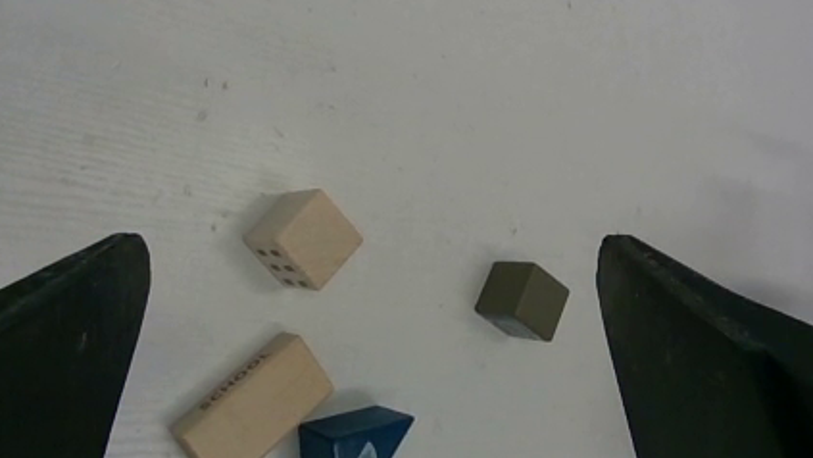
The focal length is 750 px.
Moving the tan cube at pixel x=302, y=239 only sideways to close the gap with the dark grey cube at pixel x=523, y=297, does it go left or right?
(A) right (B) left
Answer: (A) right
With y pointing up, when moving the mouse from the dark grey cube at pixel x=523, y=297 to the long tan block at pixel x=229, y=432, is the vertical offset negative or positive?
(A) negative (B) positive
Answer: (A) negative
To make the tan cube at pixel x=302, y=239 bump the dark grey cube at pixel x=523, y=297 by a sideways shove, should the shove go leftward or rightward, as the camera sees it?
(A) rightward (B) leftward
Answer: (A) rightward
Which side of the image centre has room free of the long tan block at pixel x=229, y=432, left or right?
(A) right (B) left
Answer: (A) right
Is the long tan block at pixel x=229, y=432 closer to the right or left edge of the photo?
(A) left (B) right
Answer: (A) left
